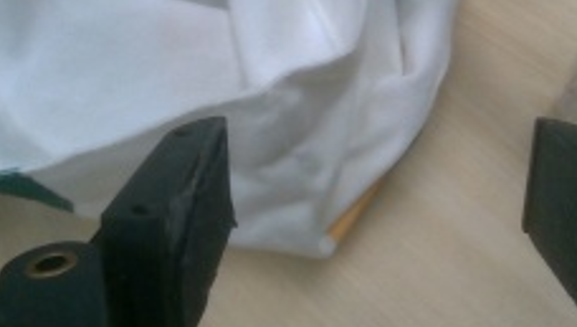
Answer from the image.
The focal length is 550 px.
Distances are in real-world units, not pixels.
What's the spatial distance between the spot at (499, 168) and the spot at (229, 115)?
10.8 centimetres
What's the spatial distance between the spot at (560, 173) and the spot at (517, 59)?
14.7 centimetres
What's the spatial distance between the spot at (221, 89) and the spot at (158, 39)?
2.9 centimetres
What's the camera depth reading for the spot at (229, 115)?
14.5 centimetres
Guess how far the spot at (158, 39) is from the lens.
19.7 centimetres
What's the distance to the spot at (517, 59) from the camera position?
21.8 centimetres
